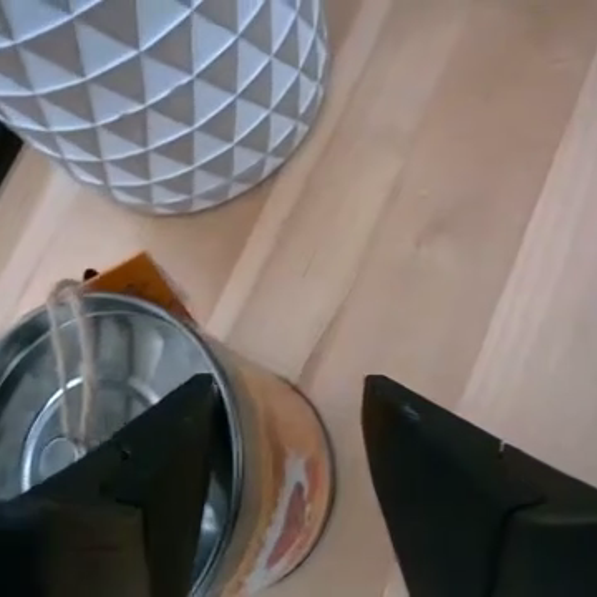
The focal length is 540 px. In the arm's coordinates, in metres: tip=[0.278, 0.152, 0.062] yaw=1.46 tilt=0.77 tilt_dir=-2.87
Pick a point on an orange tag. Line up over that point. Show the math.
Orange tag: pixel (135, 279)
Where the gripper would land: (347, 437)
Gap right in the picture ≈ -0.030 m
Gap up in the picture ≈ 0.025 m
Picture right, in the arm's axes = (cos(yaw), sin(yaw)) = (cos(1.46), sin(1.46)) = (0.111, 0.994)
Picture up, in the arm's axes = (-sin(yaw), cos(yaw)) = (-0.994, 0.111)
Move = gap right · picture right + gap up · picture up = -0.030 · (0.111, 0.994) + 0.025 · (-0.994, 0.111) = (-0.028, -0.027) m
Goal = tip + move = (0.278, 0.152) + (-0.028, -0.027) = (0.250, 0.125) m
Distance to move = √((-0.028)² + (-0.027)²) = 0.039 m
Lined up before the move (within 0.02 m)? 0.039 ≥ 0.02, so no
